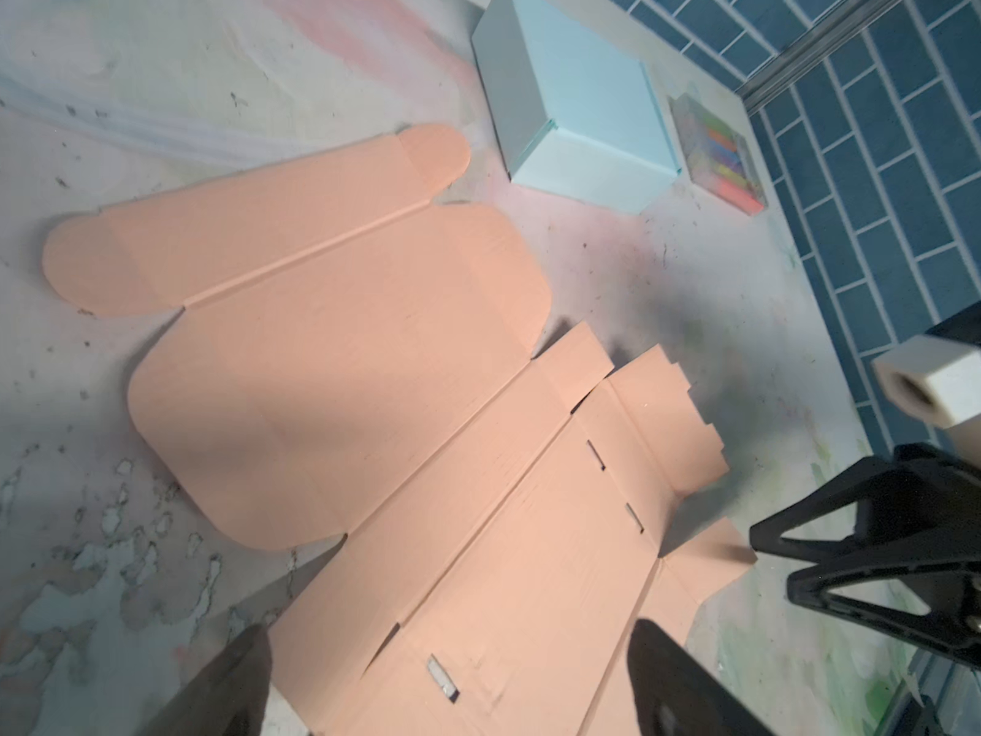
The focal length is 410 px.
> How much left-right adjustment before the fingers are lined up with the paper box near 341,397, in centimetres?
Best guess: 4.3 centimetres left.
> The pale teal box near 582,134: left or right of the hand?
Easy: right.
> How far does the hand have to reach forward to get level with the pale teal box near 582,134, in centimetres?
Close to 24.2 centimetres.
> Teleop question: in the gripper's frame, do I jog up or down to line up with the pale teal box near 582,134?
The gripper should go up.
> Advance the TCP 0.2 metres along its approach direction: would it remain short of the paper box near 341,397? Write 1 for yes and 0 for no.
0
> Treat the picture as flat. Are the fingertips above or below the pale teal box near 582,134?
The fingertips appear below the pale teal box near 582,134 in the picture.
